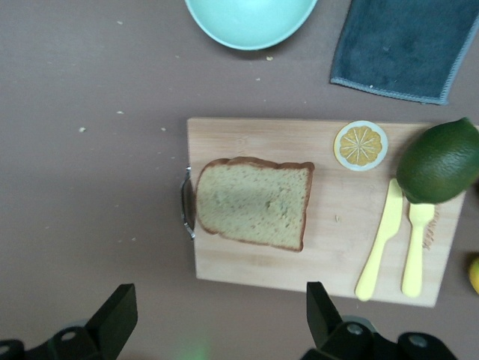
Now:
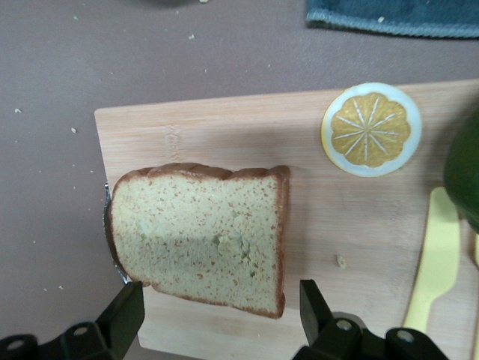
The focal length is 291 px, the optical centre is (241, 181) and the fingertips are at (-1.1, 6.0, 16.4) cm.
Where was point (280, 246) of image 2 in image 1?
[305, 208]
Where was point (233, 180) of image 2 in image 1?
[282, 169]
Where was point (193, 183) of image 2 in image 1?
[257, 170]
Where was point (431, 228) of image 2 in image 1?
[388, 200]
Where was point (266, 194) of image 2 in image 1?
[301, 178]
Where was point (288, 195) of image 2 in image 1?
[312, 179]
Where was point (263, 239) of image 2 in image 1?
[296, 204]
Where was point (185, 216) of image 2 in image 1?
[248, 189]
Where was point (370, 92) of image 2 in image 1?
[362, 125]
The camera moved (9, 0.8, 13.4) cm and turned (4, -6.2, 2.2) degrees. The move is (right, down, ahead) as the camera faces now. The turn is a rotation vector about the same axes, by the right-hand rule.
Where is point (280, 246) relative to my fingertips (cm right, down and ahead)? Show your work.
Match in image 1: (305, 208)
Lens distortion: small
Without the rotation = (305, 208) rotated by (-4, 6.2, -2.2) degrees = (341, 227)
Parallax in x = 341 - 280 = 61 px
Pixels from centre = 341 - 241 = 100 px
Depth = (focal length * move right - pixels from centre * move ahead) / parallax = (291 * 9 - 100 * 13.4) / 61 = (2619 - 1340) / 61 = 1279 / 61 = 21.0 cm
Right of the camera = (x - centre x) * depth / focal length = (280 - 241) * 21.0 / 291 = 2.8 cm
Down from the camera = (y - centre y) * depth / focal length = (246 - 181) * 21.0 / 291 = 4.7 cm
From the fingertips = (right, down, depth) - fingertips = (2.8, 4.7, 21.0) - (-1.1, 6.0, 16.4) = (3.9, -1.3, 4.6) cm
Is that point where the fingertips would close? no
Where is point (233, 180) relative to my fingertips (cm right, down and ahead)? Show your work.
Match in image 1: (282, 169)
Lens distortion: small
Without the rotation = (282, 169) rotated by (-4, 6.2, -2.2) degrees = (315, 187)
Parallax in x = 315 - 233 = 82 px
Pixels from centre = 315 - 241 = 74 px
Depth = (focal length * move right - pixels from centre * move ahead) / parallax = (291 * 9 - 74 * 13.4) / 82 = (2619 - 991.6) / 82 = 1627.4 / 82 = 19.8 cm
Right of the camera = (x - centre x) * depth / focal length = (233 - 241) * 19.8 / 291 = -0.5 cm
Down from the camera = (y - centre y) * depth / focal length = (180 - 181) * 19.8 / 291 = -0.1 cm
From the fingertips = (right, down, depth) - fingertips = (-0.5, -0.1, 19.8) - (-1.1, 6.0, 16.4) = (0.6, -6.1, 3.4) cm
Is that point where the fingertips would close? no
